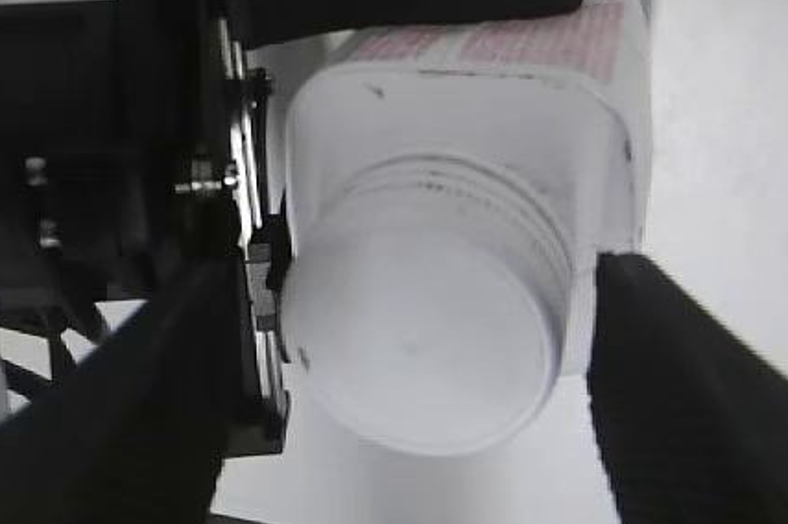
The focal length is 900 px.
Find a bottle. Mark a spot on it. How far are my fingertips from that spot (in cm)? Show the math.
Where the fingertips would meet: at (412, 324), depth ≈ 12.1 cm
Bottle: at (467, 163), depth ≈ 13.6 cm
Ahead = object depth - fingertip depth = 13.6 - 12.1 = 1.5 cm
Right of the fingertips ≈ 0.8 cm
Down from the fingertips ≈ -2.1 cm
Distance = √(ahead² + right² + down²) = √(1.5² + 0.8² + (-2.1)²) = 2.7 cm
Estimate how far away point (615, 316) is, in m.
0.107
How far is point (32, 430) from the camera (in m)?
0.079
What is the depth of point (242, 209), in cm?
21.1
